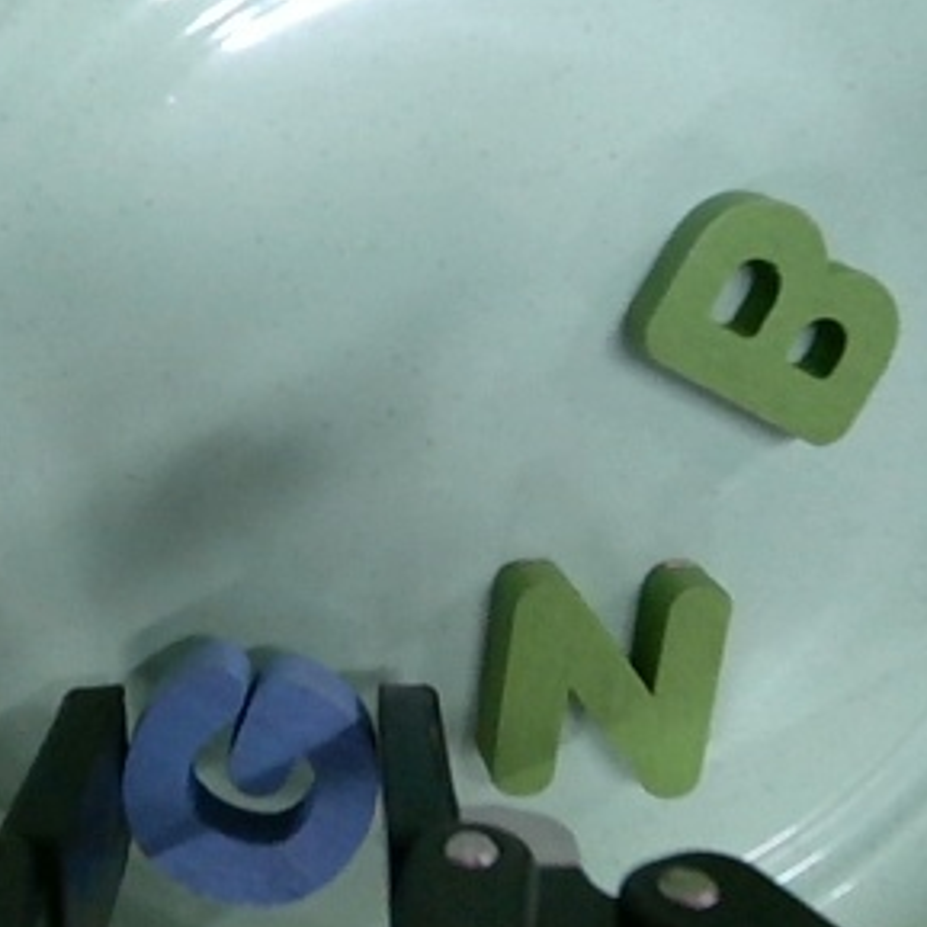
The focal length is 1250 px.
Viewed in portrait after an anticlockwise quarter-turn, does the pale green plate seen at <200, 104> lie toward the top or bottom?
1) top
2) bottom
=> 2
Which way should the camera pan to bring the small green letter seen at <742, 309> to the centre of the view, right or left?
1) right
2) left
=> 1
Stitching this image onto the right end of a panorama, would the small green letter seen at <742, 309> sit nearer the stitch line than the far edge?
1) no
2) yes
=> 1
